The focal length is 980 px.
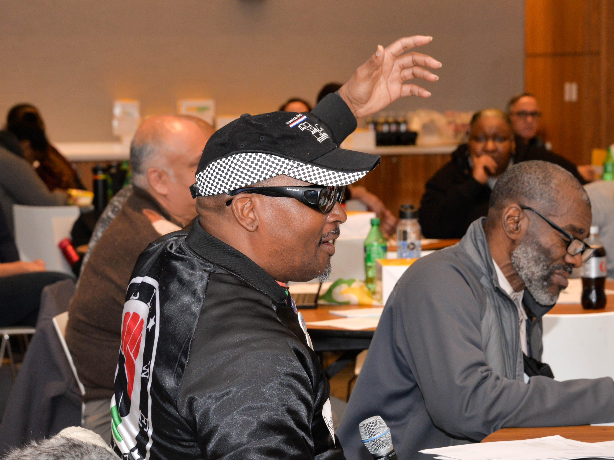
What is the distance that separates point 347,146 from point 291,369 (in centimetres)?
632

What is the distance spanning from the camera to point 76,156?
8.94m

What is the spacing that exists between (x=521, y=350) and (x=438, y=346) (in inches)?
15.1

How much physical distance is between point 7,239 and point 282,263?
4419 millimetres

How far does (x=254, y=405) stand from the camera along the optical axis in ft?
4.28

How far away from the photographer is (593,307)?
3.61 meters

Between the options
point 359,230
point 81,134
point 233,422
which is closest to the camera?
point 233,422

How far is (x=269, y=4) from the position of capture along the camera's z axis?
386 inches

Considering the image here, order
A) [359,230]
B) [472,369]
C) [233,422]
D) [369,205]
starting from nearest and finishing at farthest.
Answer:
[233,422] < [472,369] < [359,230] < [369,205]

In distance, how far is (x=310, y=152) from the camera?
147 cm

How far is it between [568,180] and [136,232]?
1.21 metres

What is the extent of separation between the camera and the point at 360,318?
345 cm

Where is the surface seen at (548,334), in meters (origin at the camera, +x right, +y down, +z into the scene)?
(0.70, 0.30, 2.82)

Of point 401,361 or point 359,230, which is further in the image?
point 359,230

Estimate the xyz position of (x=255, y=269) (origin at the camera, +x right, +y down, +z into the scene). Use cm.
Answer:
(-8, 6, 148)

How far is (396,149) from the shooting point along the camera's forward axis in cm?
929

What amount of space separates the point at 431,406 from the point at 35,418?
134 centimetres

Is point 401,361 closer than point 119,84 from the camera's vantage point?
Yes

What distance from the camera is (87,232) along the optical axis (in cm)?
541

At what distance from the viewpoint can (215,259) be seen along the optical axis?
147 centimetres

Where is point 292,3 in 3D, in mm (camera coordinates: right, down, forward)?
(-147, -2263, 9864)

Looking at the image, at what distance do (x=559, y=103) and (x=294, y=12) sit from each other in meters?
2.78

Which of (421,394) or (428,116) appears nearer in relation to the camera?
(421,394)
